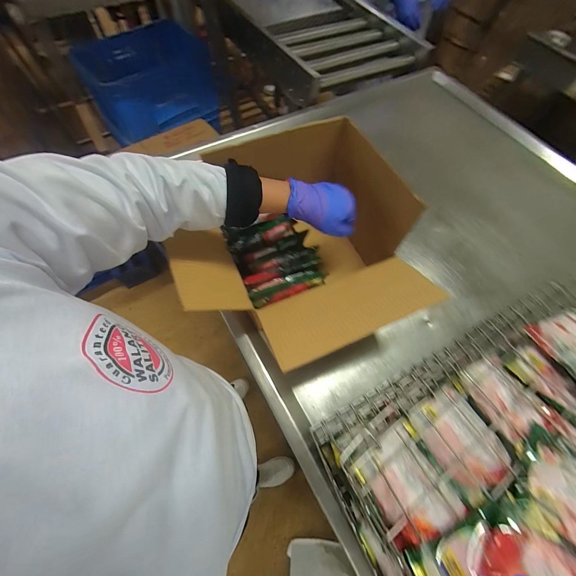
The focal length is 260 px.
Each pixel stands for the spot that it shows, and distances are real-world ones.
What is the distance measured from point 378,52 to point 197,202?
4.233ft

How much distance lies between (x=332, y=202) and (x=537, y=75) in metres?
1.80

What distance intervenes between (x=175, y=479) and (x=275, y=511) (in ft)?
3.69

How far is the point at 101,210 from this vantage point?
0.24 m

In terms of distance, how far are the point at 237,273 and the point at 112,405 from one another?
312 millimetres

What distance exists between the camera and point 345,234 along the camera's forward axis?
0.47m

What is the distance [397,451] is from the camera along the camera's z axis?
36.2 centimetres

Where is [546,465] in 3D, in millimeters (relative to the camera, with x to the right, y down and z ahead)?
(338, 232, 337)

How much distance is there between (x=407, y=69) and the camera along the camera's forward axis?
1.07 metres

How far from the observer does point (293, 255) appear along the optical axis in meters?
0.51

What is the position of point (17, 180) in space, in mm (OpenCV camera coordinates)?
(-204, -82, 194)

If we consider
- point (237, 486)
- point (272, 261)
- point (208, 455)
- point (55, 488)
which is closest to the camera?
point (55, 488)

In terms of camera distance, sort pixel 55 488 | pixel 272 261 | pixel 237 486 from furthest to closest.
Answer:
pixel 272 261 → pixel 237 486 → pixel 55 488

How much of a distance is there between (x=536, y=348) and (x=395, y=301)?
0.846 feet

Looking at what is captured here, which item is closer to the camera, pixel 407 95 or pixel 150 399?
pixel 150 399

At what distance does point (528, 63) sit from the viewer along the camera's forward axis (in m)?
1.30

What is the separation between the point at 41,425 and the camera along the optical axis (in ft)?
0.45

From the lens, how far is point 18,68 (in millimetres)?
1549

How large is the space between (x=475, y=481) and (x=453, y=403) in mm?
100

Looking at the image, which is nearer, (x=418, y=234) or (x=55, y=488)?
(x=55, y=488)

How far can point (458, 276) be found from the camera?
2.055 feet

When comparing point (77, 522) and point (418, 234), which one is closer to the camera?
point (77, 522)

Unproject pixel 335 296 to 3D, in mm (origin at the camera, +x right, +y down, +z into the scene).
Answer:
(82, 15, 444)
